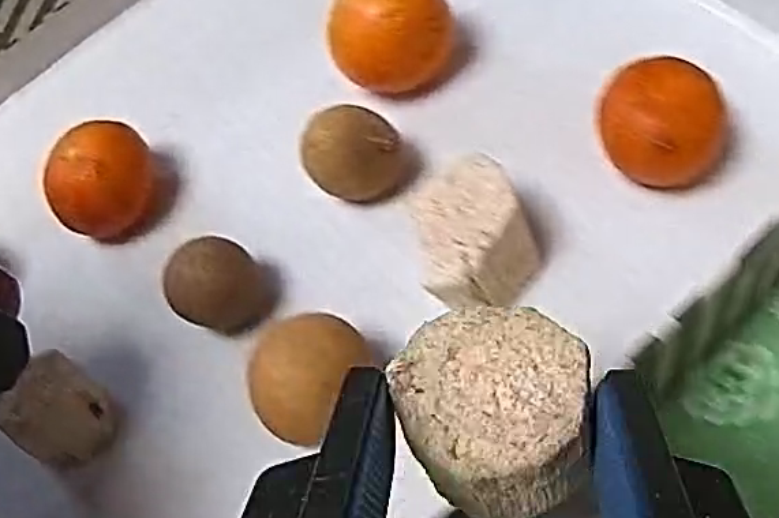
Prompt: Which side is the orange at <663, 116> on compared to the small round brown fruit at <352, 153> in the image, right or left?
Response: Right

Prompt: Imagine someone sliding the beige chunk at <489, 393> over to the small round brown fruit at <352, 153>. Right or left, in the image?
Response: Left

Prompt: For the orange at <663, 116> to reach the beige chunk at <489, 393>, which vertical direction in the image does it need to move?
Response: Down

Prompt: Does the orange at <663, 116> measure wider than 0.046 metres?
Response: No

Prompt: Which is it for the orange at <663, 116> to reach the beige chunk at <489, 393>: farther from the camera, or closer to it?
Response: Closer

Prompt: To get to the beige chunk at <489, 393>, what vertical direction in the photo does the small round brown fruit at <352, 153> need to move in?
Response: Down

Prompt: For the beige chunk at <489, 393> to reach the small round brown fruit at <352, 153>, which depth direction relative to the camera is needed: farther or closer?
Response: Farther

